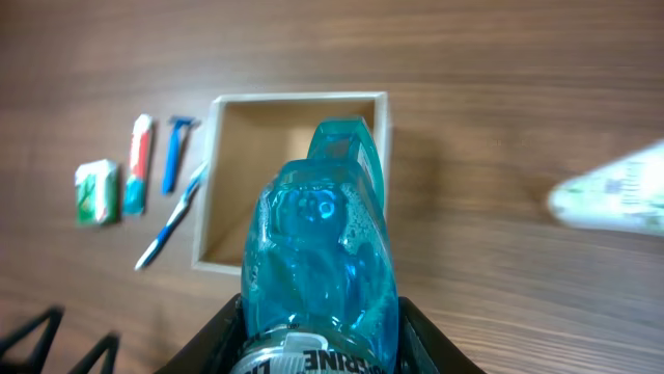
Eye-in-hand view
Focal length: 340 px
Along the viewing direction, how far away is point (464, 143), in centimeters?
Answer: 39.9 centimeters
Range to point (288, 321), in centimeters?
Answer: 7.3 centimeters
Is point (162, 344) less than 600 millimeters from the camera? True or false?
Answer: true
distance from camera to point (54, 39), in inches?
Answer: 23.7 inches
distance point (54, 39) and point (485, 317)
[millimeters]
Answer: 816 millimeters
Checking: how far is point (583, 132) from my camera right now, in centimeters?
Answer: 36.9 centimeters
